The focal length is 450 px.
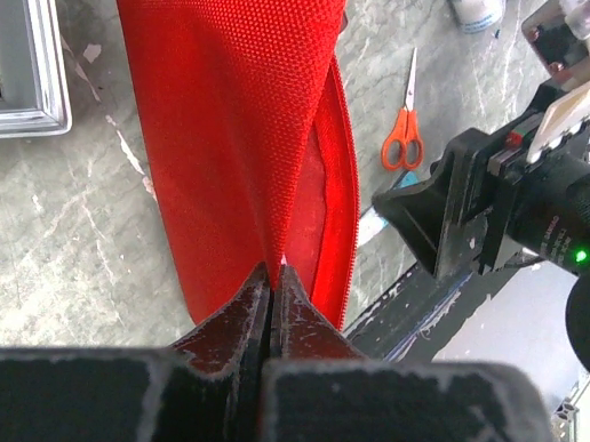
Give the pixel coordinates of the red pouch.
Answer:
(231, 91)

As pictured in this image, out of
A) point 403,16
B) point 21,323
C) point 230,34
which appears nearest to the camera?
point 230,34

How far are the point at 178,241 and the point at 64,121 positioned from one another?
12.5 cm

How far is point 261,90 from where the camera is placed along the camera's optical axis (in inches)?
4.45

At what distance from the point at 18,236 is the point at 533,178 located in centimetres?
25.3

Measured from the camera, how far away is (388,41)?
31.2 cm

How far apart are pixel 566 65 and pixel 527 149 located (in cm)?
4.1

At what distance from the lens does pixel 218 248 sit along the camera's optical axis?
18.5cm

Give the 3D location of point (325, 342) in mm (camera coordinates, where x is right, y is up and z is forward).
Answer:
(6, -22, 83)

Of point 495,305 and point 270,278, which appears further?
point 495,305

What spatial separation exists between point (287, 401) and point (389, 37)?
32.1cm

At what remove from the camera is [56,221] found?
21.4 centimetres

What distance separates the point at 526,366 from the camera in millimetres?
604

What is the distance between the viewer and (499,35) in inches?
15.28

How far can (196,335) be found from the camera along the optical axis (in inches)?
3.42

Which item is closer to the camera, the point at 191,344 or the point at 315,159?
the point at 191,344

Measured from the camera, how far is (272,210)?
0.12m

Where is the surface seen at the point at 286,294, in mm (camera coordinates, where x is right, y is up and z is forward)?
(-2, -18, 111)
